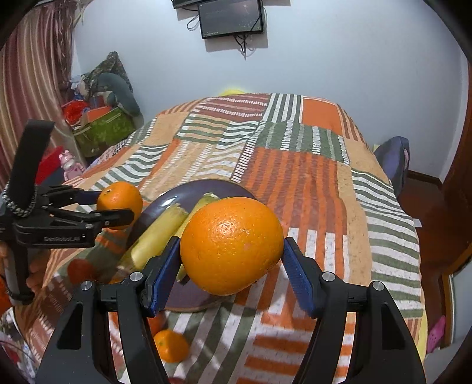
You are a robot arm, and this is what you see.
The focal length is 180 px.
Is the gripper opening of 3 cm too narrow to fit around the large orange located at (x=232, y=240)? (Y/N)
Y
In this wrist-camera image, is the dark purple plate located at (x=187, y=297) closer to the camera than the large orange located at (x=232, y=240) or farther from it?
Farther
